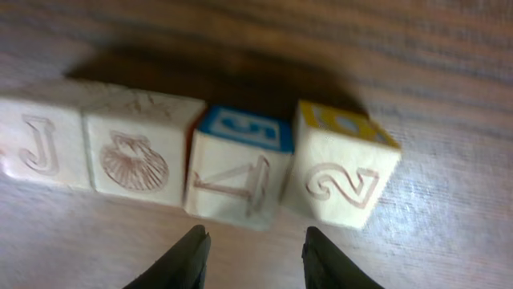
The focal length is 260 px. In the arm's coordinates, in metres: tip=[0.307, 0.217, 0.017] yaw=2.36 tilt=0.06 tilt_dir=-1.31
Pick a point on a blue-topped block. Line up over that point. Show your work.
Blue-topped block: at (236, 181)
Spot straight below the gripper: (257, 197)
Gap right in the picture ≈ -0.006 m
Gap up in the picture ≈ 0.027 m
Picture right, in the arm's axes = (cos(yaw), sin(yaw)) = (cos(2.36), sin(2.36)) = (-0.710, 0.704)
Picture up, in the arm's axes = (-sin(yaw), cos(yaw)) = (-0.704, -0.710)
Move = gap right × picture right + gap up × picture up = -0.006 × (-0.710, 0.704) + 0.027 × (-0.704, -0.710) = (-0.015, -0.023) m
New position = tip + move = (0.307, 0.217) + (-0.015, -0.023) = (0.292, 0.194) m
Distance to move = √((-0.015)² + (-0.023)²) = 0.027 m
Lined up to begin with (within 0.02 m)? 0.027 ≥ 0.02, so no
